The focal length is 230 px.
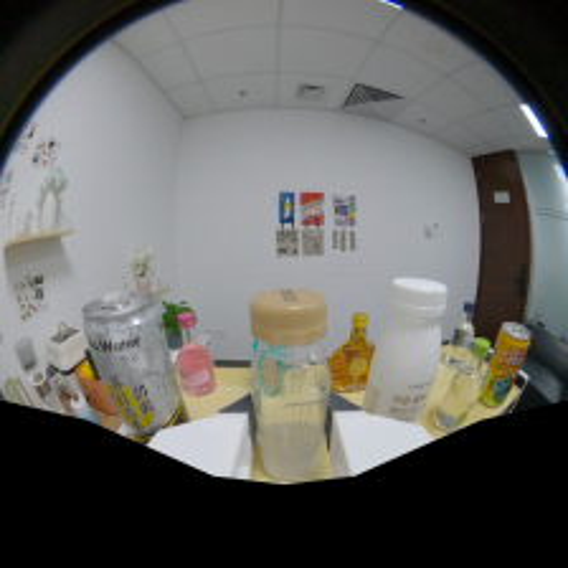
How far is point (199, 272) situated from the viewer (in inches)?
75.10

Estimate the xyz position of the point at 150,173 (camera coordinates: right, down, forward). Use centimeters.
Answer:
(-98.2, -82.6, 125.6)

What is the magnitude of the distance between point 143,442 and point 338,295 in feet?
6.591

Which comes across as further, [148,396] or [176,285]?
[176,285]

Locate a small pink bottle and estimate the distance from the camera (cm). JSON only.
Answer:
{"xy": [193, 366], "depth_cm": 21.9}

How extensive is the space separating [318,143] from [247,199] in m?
0.845

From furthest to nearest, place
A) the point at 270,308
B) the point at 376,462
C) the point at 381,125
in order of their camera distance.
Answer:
1. the point at 381,125
2. the point at 270,308
3. the point at 376,462

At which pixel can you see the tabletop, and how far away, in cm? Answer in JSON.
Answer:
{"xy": [226, 376], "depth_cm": 27.1}

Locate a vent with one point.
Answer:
(371, 95)

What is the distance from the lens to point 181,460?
50 millimetres

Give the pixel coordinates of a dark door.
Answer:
[503, 242]

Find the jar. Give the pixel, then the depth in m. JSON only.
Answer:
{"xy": [287, 386], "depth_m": 0.088}

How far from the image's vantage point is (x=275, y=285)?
196.7 cm

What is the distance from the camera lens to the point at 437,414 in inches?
6.13

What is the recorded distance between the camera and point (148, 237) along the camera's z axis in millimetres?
1349

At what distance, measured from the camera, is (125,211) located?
103.3 centimetres

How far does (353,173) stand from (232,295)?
158.7 cm

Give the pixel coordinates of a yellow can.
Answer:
(508, 363)

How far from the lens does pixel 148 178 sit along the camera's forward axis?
1.233m

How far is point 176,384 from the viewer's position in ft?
0.417

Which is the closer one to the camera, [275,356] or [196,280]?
[275,356]

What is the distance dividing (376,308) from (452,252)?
1192 mm

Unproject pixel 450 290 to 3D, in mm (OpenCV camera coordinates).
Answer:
(1962, 56, 2079)
